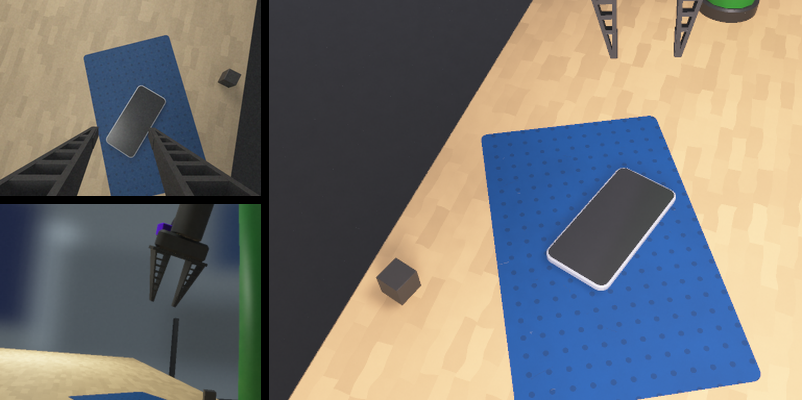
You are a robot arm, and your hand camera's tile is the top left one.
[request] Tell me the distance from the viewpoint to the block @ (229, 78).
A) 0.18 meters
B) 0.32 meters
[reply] B
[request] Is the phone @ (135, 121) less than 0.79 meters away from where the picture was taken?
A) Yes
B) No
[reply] A
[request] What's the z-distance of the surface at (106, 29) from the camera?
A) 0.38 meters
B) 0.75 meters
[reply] A
